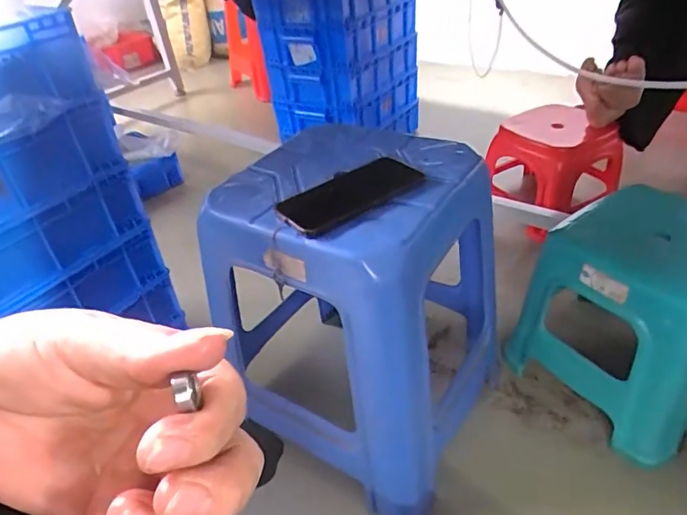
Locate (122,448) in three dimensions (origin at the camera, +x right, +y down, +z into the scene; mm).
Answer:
(-88, 76, 194)

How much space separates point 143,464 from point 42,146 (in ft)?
2.113

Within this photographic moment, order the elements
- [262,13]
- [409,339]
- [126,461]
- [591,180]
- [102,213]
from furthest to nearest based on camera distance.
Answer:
[262,13]
[591,180]
[102,213]
[409,339]
[126,461]

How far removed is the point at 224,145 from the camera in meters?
1.533

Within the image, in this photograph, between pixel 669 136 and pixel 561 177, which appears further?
pixel 669 136

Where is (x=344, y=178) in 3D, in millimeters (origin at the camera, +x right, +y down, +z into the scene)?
(2, -94, 580)

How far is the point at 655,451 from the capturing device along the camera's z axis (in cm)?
66.3

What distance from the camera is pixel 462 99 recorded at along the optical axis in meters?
1.768

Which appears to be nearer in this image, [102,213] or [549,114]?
[102,213]

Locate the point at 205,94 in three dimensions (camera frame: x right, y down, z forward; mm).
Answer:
(-731, -863, 2571)

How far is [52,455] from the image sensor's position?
18.4 centimetres

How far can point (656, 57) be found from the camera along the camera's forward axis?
3.389ft

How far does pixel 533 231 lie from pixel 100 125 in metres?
0.834

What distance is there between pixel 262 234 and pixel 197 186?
46.99 inches

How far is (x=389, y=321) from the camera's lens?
1.666 feet

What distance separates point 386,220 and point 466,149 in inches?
7.40

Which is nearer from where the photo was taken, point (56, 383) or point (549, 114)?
point (56, 383)

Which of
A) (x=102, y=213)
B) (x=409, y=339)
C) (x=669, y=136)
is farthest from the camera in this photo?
(x=669, y=136)

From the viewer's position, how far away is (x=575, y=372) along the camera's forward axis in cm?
71.9

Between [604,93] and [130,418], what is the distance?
0.962 meters

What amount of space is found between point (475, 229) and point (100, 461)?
0.572m

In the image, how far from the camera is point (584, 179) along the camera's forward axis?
111.7 cm

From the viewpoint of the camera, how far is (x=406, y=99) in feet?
5.179
